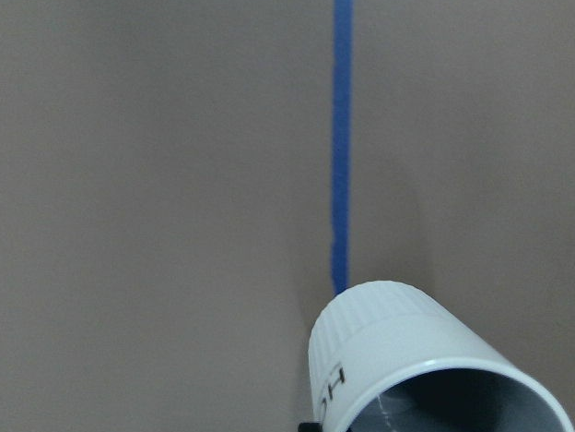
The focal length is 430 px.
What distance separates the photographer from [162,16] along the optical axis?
0.229m

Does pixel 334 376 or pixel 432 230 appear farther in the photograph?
pixel 432 230

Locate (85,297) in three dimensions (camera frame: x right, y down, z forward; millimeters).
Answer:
(-118, 48, 250)

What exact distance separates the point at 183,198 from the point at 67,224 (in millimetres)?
70

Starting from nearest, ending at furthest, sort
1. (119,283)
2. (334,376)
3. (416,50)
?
(334,376) < (416,50) < (119,283)

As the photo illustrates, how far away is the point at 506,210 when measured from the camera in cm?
23.4

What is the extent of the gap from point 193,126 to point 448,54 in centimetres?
14.2

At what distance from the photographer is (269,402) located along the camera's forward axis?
0.253 meters

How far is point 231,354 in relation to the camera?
0.250 m

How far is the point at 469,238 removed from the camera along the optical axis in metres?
0.237

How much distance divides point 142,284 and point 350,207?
0.128m

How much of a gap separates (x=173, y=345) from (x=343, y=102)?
0.556 feet

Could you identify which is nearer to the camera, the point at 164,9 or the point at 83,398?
the point at 164,9

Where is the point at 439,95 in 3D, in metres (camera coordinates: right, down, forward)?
(0.081, -0.065, 0.229)

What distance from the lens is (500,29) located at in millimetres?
223

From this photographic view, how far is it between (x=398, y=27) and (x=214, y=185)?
13.0 cm

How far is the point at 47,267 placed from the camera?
0.248 m

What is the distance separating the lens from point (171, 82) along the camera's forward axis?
0.765 ft

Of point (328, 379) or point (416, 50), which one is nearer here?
point (328, 379)

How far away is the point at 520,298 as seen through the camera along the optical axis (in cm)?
23.9

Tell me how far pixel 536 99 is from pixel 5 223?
0.304 metres

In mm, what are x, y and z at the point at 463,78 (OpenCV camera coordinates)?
(94, -73, 227)

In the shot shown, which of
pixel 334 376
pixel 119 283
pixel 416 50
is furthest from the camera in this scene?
pixel 119 283
